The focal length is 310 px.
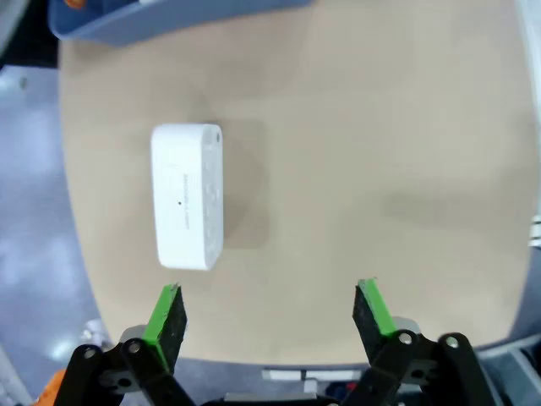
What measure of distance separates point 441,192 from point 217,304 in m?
0.286

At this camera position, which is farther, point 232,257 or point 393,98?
point 232,257

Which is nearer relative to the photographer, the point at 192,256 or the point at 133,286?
the point at 192,256

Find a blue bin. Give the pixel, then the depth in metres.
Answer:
[170, 16], 0.239 metres

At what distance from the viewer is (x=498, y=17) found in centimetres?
23.1

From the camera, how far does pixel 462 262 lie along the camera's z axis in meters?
0.303

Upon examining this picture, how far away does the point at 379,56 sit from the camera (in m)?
0.268

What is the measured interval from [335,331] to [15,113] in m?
1.652

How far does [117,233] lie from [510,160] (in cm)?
47.8

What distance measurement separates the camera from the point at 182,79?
29.8 centimetres

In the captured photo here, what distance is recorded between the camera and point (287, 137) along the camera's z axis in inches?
11.76

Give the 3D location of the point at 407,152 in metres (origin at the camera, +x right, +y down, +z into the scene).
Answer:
(0.139, -0.056, 0.287)

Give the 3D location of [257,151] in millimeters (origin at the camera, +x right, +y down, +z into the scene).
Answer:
(-13, -56, 306)

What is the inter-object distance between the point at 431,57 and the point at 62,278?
64.20 inches

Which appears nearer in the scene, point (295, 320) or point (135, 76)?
point (135, 76)

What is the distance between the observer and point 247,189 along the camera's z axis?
316 mm

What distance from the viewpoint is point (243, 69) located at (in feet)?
0.947

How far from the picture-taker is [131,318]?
0.380 meters
